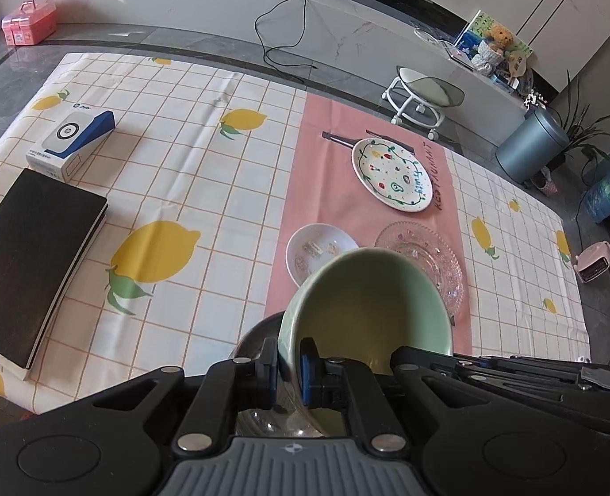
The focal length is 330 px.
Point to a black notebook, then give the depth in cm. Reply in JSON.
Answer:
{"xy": [21, 259], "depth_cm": 25.1}

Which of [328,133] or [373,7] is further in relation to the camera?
[373,7]

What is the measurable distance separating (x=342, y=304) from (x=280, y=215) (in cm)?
24.7

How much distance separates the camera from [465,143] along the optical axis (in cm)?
147.9

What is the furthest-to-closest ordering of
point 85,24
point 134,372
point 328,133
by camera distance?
point 85,24, point 328,133, point 134,372

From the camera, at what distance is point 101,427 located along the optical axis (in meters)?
0.054

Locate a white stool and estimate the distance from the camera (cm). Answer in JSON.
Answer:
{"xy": [421, 94], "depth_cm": 119.7}

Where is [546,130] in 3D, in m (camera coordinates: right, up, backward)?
(1.182, 0.590, -1.219)

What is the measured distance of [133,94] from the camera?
0.438 metres

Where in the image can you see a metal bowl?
(255, 339)

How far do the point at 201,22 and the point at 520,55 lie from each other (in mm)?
1621

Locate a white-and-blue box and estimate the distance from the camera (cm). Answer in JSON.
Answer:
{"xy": [71, 142], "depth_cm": 32.9}

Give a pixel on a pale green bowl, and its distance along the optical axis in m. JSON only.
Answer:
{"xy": [370, 300], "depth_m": 0.179}

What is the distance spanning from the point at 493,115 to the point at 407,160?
1345 millimetres

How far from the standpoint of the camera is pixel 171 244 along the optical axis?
0.345 m

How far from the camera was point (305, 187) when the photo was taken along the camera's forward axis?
44.2cm

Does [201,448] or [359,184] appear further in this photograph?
[359,184]

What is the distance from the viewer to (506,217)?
0.586 m

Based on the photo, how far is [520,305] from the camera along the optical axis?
0.484 meters

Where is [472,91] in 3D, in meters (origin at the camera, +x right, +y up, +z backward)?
(0.834, 0.788, -1.362)

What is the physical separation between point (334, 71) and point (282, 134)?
113.4 cm

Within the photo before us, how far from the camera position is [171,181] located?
15.05 inches

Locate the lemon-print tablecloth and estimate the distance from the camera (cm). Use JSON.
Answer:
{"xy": [202, 158], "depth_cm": 41.5}
